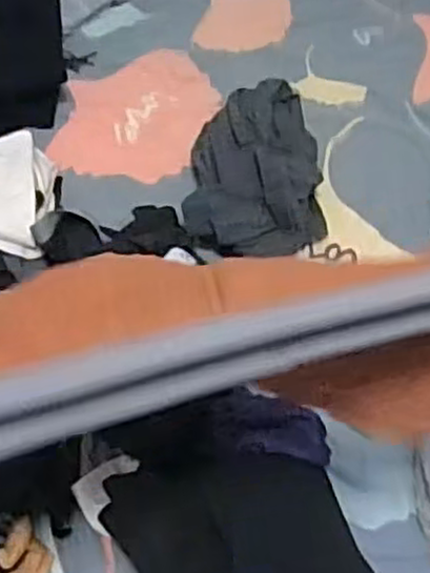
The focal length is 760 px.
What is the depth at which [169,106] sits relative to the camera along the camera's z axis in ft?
3.443

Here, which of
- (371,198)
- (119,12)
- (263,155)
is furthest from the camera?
(119,12)

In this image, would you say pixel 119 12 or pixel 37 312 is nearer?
pixel 37 312

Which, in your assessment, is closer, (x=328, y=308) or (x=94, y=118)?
(x=328, y=308)

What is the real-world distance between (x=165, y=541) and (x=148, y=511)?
0.029m

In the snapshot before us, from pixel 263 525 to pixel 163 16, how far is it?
2.707ft

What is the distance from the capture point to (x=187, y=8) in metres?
1.186

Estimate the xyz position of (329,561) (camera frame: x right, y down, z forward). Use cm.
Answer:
(9.2, 22.0, 62.1)

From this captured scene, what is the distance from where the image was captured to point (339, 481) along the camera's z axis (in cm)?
75.7

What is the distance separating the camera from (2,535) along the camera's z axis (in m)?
0.661

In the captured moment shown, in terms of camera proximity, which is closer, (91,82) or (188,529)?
(188,529)

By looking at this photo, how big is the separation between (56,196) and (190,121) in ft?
0.714

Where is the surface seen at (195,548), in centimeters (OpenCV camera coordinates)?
(-1.5, 20.9, 62.7)

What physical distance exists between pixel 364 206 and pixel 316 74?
256mm

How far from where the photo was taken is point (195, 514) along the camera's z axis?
2.069ft

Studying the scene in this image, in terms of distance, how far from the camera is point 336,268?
0.453m

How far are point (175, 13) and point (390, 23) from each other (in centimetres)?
34.0

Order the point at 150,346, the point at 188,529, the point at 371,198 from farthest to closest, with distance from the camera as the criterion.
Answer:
the point at 371,198 > the point at 188,529 > the point at 150,346

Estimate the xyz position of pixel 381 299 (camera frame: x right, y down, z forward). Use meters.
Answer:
(0.097, 0.007, 0.443)

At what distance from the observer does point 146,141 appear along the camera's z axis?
1.015 metres

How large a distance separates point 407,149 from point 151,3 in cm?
46.4

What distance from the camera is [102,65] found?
43.07 inches

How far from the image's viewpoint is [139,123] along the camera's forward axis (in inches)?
40.60
